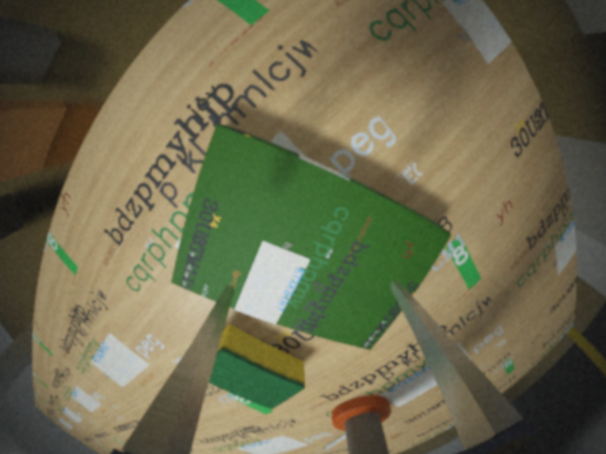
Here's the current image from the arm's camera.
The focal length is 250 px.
- closer one? point (487,244) / the book near (300,241)
- the book near (300,241)
- i need the depth for the sponge near (256,370)
- 21.0 cm
- Can you tell if point (422,412) is more than 15 cm away from the camera?
- yes
- Along the viewing direction, how far away is point (316,312)?
- 20.1 cm
- Estimate how far from the lens point (362,159) is.
- 18.6 cm
- how far apart the book near (300,241) and point (316,312)
- 6.6 cm
- Say how far the sponge near (256,370) is from point (422,412).
- 34.7 cm
